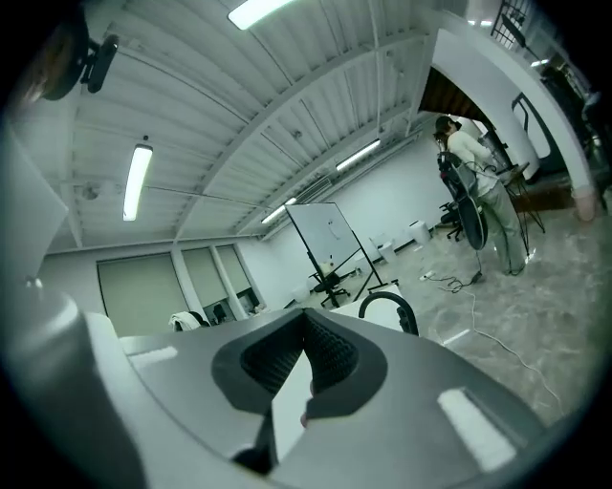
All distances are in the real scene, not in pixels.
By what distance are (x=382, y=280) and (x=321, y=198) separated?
2866mm

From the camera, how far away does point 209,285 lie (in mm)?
3106

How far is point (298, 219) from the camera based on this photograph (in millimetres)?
1606

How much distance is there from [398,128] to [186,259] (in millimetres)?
6322

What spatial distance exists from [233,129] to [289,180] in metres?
1.874

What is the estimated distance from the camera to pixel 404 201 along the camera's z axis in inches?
144.58

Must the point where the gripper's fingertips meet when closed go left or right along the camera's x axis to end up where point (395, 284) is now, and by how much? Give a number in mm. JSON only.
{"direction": "right", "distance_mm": 1442}

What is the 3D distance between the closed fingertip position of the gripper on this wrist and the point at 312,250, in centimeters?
138.8

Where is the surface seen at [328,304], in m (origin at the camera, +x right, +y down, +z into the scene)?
(0.463, 1.428, 3.070)

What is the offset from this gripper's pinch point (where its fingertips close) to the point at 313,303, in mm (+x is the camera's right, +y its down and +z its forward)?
(153, 1624, 3575)

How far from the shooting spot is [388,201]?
3856mm

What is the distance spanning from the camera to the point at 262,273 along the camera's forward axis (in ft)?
14.643

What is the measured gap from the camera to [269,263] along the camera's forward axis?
4.880 meters

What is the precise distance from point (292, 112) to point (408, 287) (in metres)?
3.067

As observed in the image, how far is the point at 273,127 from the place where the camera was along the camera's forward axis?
1.787m

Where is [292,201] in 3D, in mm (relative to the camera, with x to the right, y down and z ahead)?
(-403, -1018, 3689)

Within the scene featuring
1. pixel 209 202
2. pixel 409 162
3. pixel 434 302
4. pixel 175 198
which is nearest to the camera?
pixel 434 302

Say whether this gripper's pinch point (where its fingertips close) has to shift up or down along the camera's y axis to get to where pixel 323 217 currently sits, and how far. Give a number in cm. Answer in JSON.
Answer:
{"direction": "up", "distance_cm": 37.2}

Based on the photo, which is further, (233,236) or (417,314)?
(233,236)

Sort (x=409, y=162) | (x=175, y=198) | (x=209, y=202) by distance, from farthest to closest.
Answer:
(x=409, y=162) > (x=209, y=202) > (x=175, y=198)

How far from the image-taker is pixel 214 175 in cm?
180.9

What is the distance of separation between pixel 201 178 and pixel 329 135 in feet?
7.967

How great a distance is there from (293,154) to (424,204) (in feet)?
12.389

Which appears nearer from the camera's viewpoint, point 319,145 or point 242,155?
point 242,155

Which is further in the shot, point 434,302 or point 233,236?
point 233,236

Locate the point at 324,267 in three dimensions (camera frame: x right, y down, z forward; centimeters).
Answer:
(17.1, 28.0, 144.7)

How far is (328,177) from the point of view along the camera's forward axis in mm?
4011
